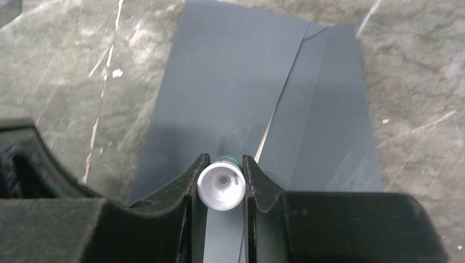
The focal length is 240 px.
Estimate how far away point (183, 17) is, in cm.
18.3
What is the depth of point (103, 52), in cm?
18.6
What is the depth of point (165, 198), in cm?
8.2
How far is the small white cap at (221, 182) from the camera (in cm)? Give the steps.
Physical size ≈ 2.1 cm
Opposite edges: (221, 161), (221, 210)
Size in pixels = 210 - 161 = 49 px
Depth = focal length * physical size / size in pixels = 240 * 2.1 / 49 = 10.3 cm
